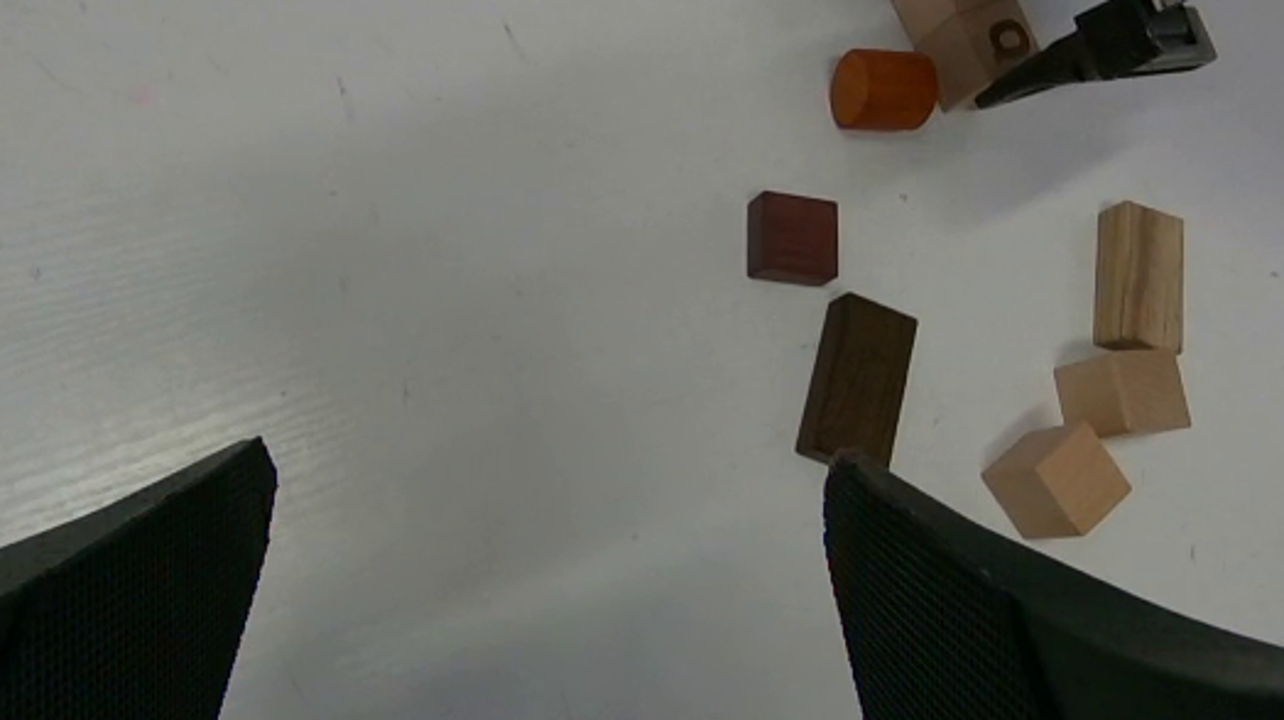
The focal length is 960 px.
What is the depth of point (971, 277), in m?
0.37
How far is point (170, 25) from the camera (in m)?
0.31
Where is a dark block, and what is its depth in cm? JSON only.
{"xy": [868, 339], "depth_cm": 33.6}
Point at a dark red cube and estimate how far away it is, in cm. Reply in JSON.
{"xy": [792, 233], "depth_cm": 33.8}
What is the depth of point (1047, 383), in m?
0.37
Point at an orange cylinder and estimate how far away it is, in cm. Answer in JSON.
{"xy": [885, 89], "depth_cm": 34.6}
